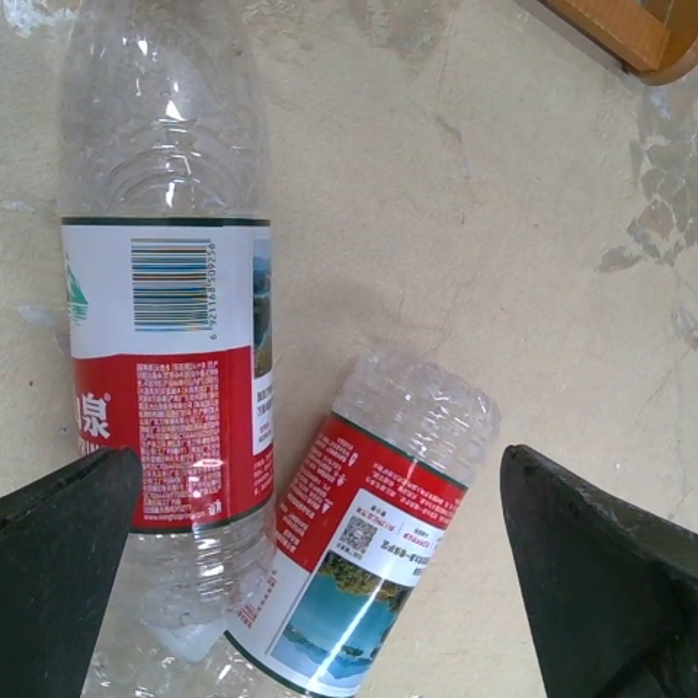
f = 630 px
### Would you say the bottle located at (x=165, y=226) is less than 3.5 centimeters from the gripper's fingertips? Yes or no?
No.

